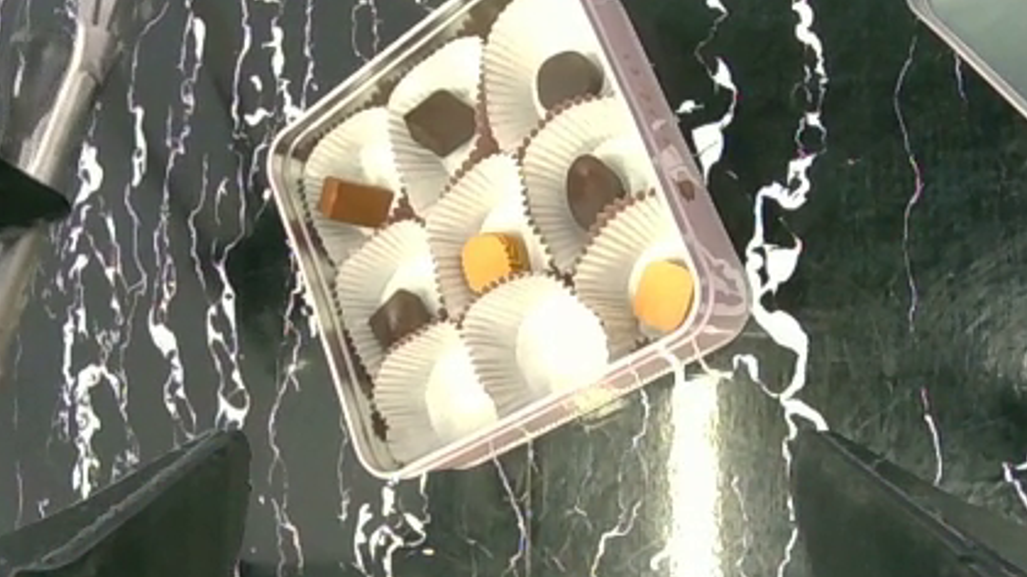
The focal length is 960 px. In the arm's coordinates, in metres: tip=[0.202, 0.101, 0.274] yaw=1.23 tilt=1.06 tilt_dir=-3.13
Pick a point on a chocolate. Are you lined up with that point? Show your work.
Chocolate: pixel (438, 121)
Where the gripper would land if lowered vertically: (886, 419)
Error right in the picture ≈ -0.194 m
Error up in the picture ≈ 0.144 m
Picture right, in the arm's axes = (cos(yaw), sin(yaw)) = (cos(1.23), sin(1.23)) = (0.334, 0.942)
Picture up, in the arm's axes = (-sin(yaw), cos(yaw)) = (-0.942, 0.334)
Move = error right · picture right + error up · picture up = -0.194 · (0.334, 0.942) + 0.144 · (-0.942, 0.334) = (-0.200, -0.135) m
Goal = tip + move = (0.202, 0.101) + (-0.200, -0.135) = (0.002, -0.034) m
Distance to move = √((-0.200)² + (-0.135)²) = 0.241 m
Lined up (within 0.02 m)? 0.241 ≥ 0.02, so no
